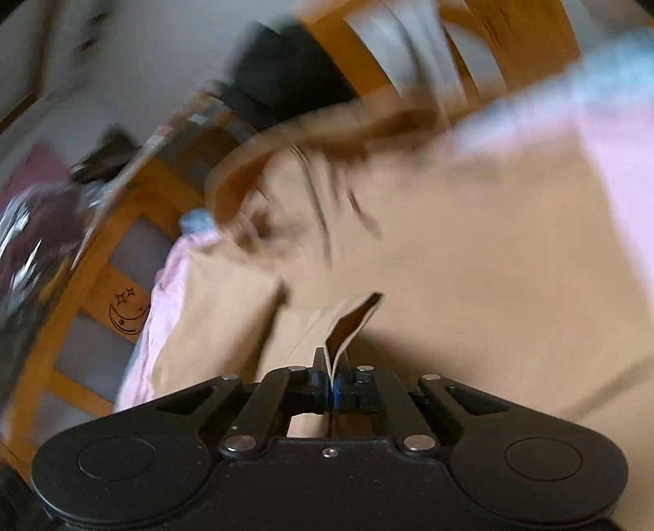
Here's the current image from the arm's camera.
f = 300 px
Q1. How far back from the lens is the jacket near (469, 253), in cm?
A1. About 19.8 cm

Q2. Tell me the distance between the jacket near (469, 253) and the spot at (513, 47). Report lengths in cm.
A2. About 26.9 cm

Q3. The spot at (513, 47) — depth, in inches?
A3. About 8.7 in

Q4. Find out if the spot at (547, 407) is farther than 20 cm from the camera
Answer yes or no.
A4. No

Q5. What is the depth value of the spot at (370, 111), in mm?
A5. About 294 mm

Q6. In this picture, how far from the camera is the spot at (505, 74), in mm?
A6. About 256 mm

